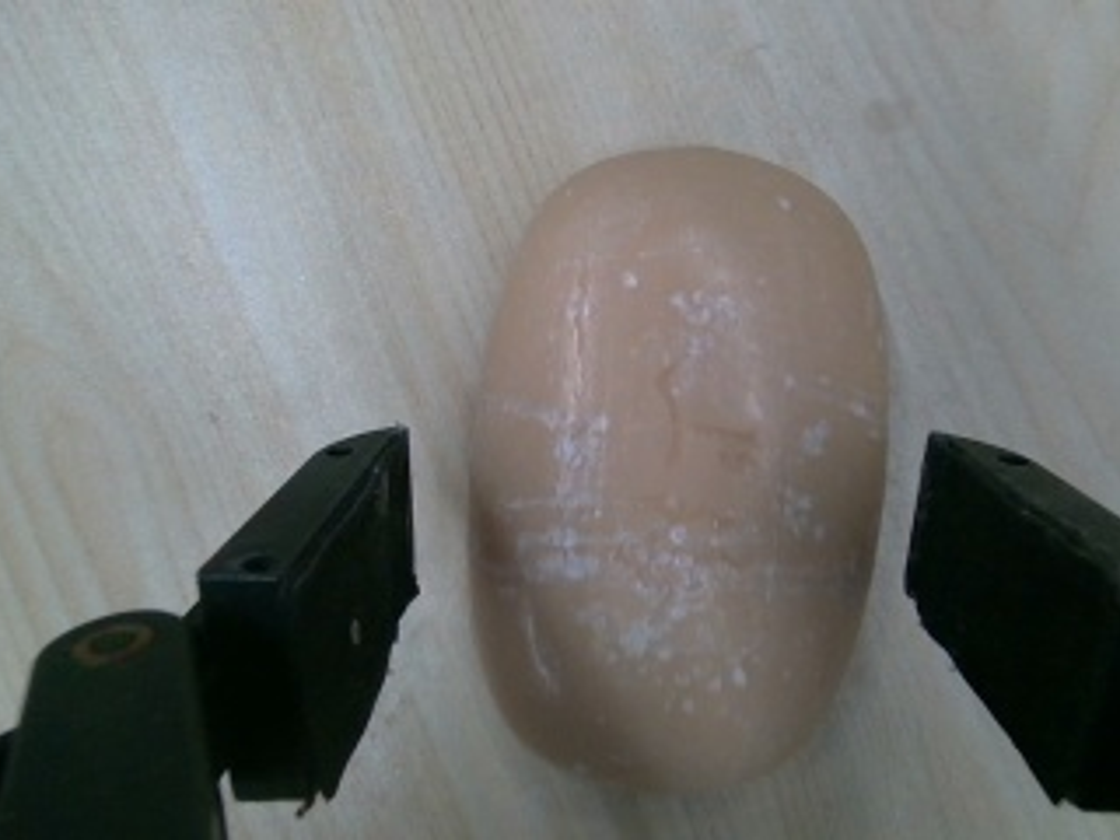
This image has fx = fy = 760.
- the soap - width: 6 cm
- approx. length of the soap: 9 cm
